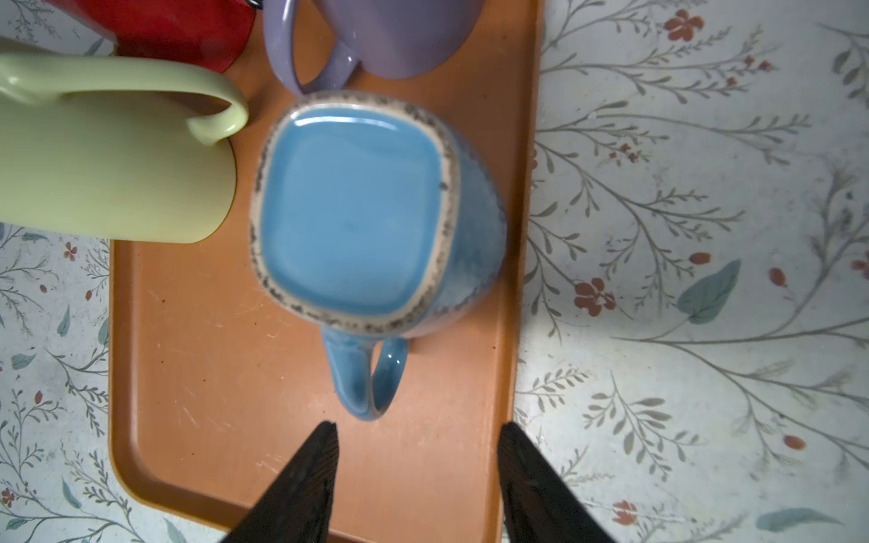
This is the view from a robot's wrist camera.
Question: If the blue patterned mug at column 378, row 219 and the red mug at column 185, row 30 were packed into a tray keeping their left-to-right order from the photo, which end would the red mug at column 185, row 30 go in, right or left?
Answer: Left.

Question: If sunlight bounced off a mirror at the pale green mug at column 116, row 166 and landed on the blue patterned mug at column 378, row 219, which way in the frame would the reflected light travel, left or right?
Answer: Right.

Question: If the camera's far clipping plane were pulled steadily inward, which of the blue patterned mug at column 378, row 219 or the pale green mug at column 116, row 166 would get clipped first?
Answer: The pale green mug.

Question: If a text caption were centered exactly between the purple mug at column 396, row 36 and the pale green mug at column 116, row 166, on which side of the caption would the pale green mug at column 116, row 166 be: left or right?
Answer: Left.

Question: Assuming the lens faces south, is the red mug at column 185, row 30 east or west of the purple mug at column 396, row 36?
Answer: East.

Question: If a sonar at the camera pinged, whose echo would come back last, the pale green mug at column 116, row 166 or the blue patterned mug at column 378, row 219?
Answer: The pale green mug.

